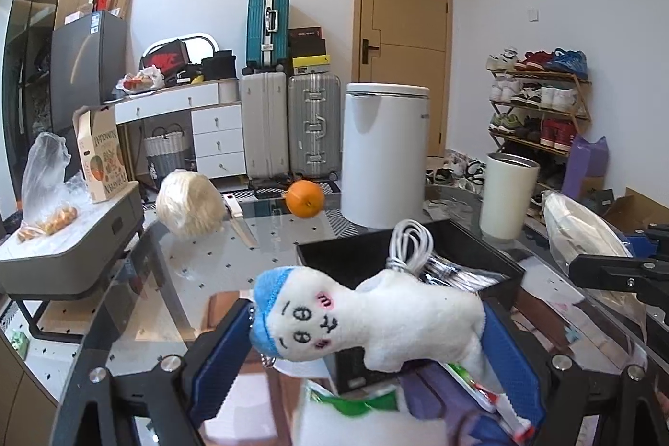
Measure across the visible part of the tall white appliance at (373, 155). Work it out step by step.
Physical size ~ 13.1 cm
Opposite edges: (342, 153), (425, 159)
Apparent size = sqrt((425 - 342)**2 + (159 - 153)**2) = 83 px
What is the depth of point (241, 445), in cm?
14.6
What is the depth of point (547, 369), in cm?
6.5
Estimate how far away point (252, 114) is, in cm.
168.0
